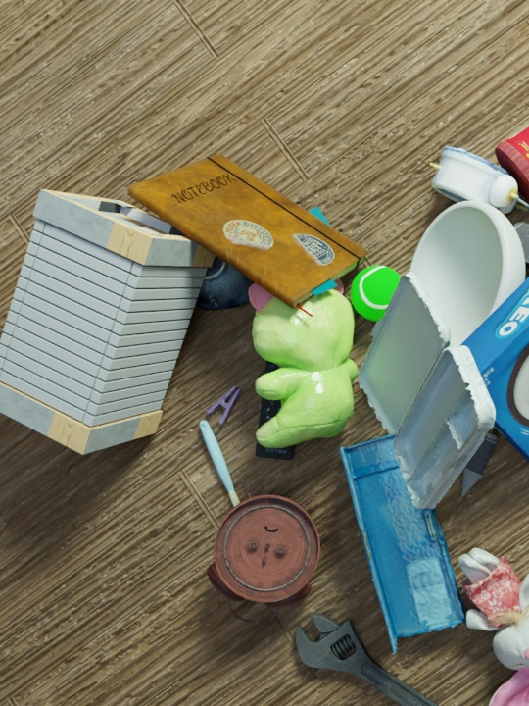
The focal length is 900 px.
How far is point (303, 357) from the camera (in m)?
0.965
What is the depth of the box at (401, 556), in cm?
100.5
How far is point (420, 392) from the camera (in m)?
0.909
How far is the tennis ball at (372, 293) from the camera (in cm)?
105.4
